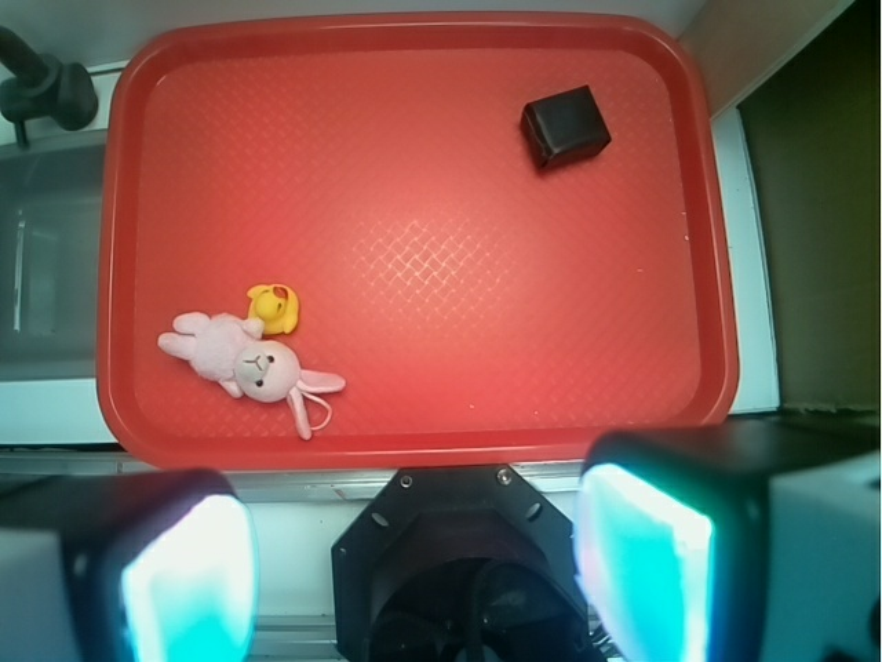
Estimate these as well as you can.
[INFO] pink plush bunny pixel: (245, 363)
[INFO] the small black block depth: 11.6 inches
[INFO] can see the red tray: yep
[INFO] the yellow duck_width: 1.2 inches
